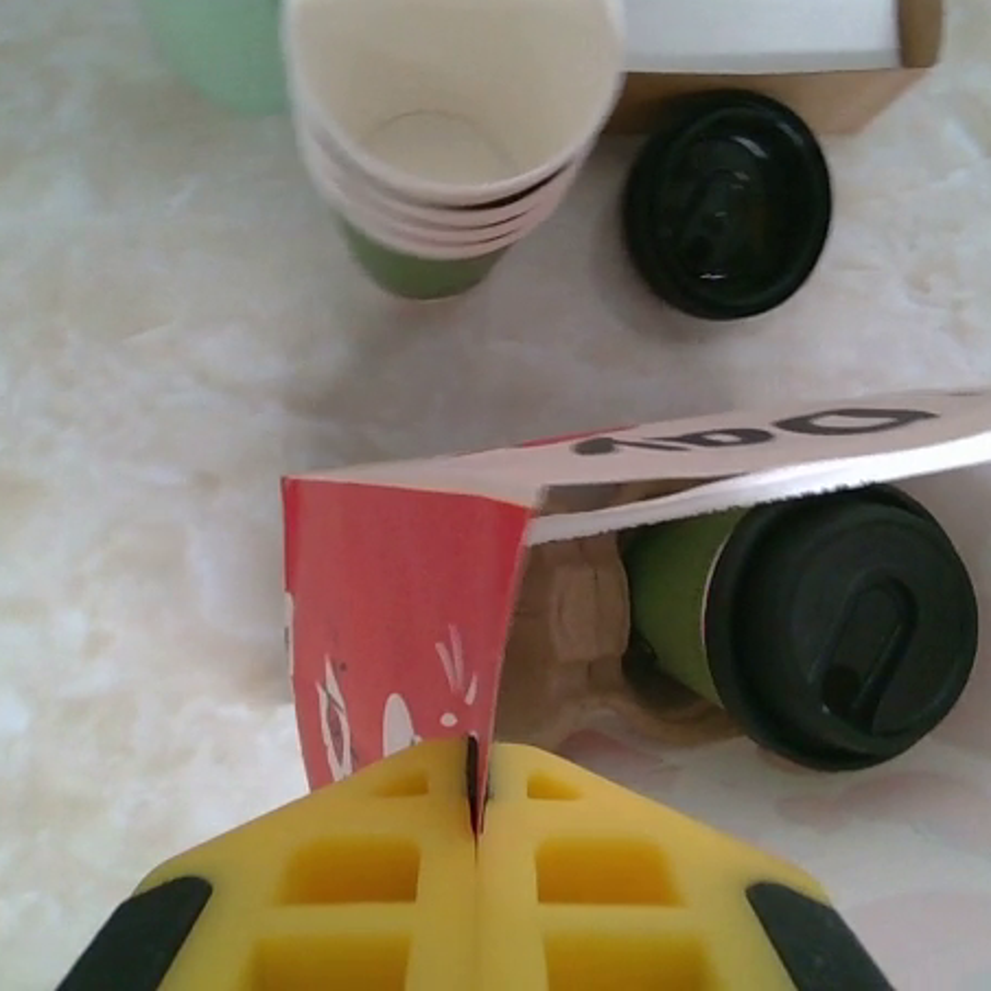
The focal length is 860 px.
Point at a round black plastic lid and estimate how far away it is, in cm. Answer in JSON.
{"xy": [729, 193], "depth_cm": 36.8}
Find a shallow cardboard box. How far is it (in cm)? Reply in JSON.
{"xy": [834, 103], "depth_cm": 36.8}
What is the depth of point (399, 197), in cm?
23.2
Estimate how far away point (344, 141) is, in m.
0.217
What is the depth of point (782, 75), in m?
0.341
